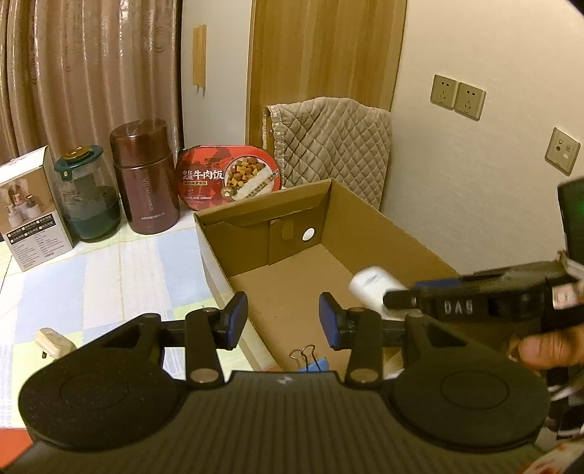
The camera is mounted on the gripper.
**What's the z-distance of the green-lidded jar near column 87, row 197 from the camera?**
Approximately 38 cm.

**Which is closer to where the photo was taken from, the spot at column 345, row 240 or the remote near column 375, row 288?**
The remote near column 375, row 288.

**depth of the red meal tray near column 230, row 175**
Approximately 50 cm.

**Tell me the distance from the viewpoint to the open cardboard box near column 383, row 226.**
Approximately 34 cm.

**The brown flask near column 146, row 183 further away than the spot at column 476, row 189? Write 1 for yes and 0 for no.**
0

